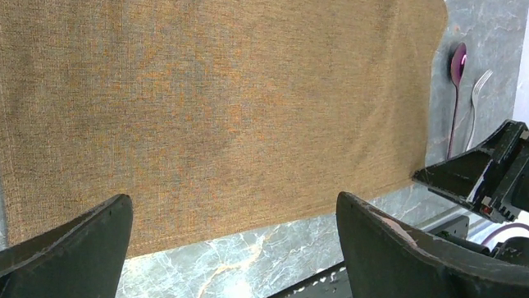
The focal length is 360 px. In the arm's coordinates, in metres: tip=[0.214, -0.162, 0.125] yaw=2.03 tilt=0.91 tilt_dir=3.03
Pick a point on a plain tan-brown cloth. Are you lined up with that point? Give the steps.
Plain tan-brown cloth: at (212, 97)
Going straight down, the gripper lands at: (136, 160)
Gap right in the image ≈ 0.062 m
Gap up in the image ≈ 0.043 m
Image right, in the arm's axes = (cos(yaw), sin(yaw)) = (cos(2.03), sin(2.03)) = (-0.443, 0.896)
Image up, in the arm's axes = (-sin(yaw), cos(yaw)) = (-0.896, -0.443)
Move = gap right × image right + gap up × image up = 0.062 × (-0.443, 0.896) + 0.043 × (-0.896, -0.443) = (-0.066, 0.037) m
New position = tip + move = (0.214, -0.162) + (-0.066, 0.037) = (0.148, -0.125) m
Length of the move = √((-0.066)² + 0.037²) = 0.076 m
Lined up (within 0.02 m)? 0.076 ≥ 0.02, so no
